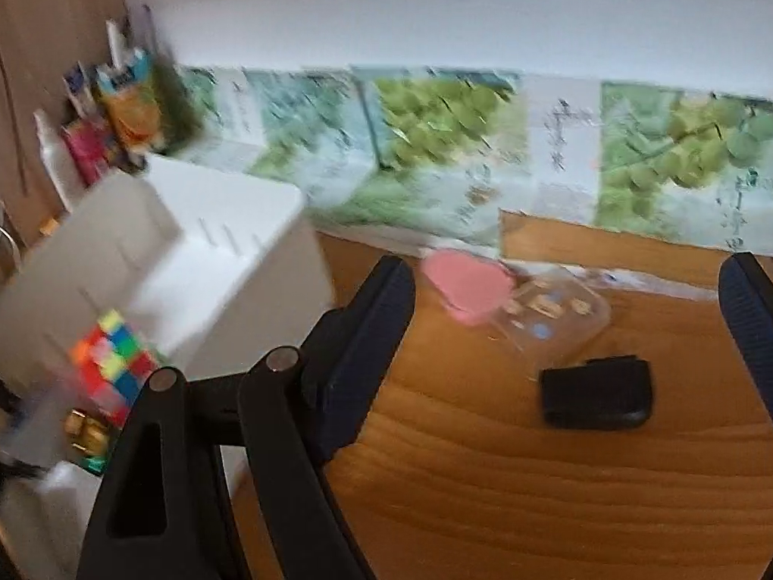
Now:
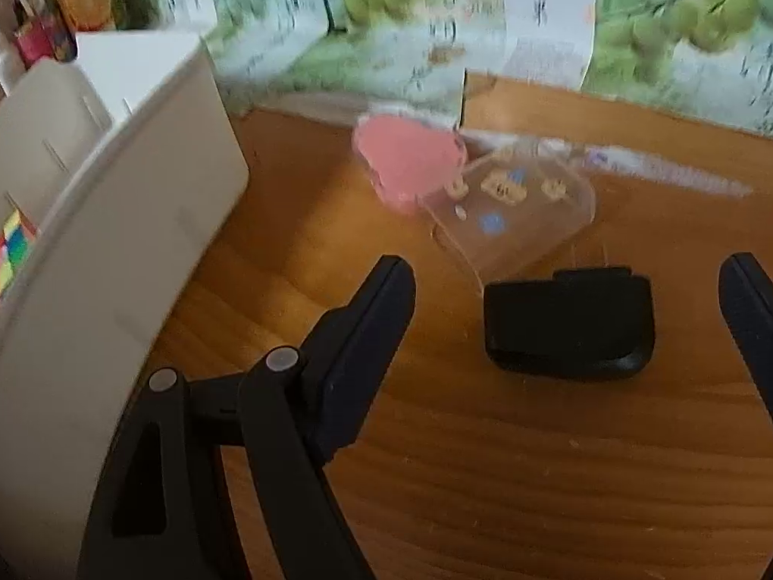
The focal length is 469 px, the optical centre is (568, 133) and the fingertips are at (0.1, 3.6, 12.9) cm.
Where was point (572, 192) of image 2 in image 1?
[593, 307]
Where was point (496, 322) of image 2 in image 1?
[546, 394]
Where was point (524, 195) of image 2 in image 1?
[561, 311]
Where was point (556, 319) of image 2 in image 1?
[589, 390]
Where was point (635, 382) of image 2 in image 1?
[644, 429]
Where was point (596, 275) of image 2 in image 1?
[613, 361]
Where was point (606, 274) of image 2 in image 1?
[620, 360]
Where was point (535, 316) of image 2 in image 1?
[573, 388]
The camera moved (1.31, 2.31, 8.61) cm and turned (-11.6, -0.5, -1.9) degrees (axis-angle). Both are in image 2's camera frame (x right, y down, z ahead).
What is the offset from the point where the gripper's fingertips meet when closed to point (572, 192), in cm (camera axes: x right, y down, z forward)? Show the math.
Match in image 1: (593, 307)
Lens distortion: too large to triangulate
Depth by eye ≈ 18.7 cm
Right of the camera = (x - centre x) * depth / focal length = (572 - 568) * 18.7 / 469 = 0.2 cm
Down from the camera = (y - centre y) * depth / focal length = (192 - 133) * 18.7 / 469 = 2.4 cm
From the fingertips = (right, down, depth) - fingertips = (0.2, 2.4, 18.7) - (0.1, 3.6, 12.9) = (0.1, -1.2, 5.8) cm
Is that point where the fingertips would close? no
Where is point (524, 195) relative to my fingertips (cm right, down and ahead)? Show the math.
Match in image 1: (561, 311)
Lens distortion: small
Corrected for the turn = (561, 311) rotated by (11.6, 0.5, 1.9) degrees = (561, 209)
Parallax in x = 561 - 524 = 37 px
Pixels from centre = 561 - 568 = -7 px
Depth = (focal length * move right - pixels from centre * move ahead) / parallax = (469 * 1.31 - (-7) * 8.61) / 37 = (614.39 - (-60.27)) / 37 = 674.66 / 37 = 18.2 cm
Right of the camera = (x - centre x) * depth / focal length = (524 - 568) * 18.2 / 469 = -1.7 cm
Down from the camera = (y - centre y) * depth / focal length = (195 - 133) * 18.2 / 469 = 2.4 cm
From the fingertips = (right, down, depth) - fingertips = (-1.7, 2.4, 18.2) - (0.1, 3.6, 12.9) = (-1.8, -1.2, 5.3) cm
Is that point where the fingertips would close? no
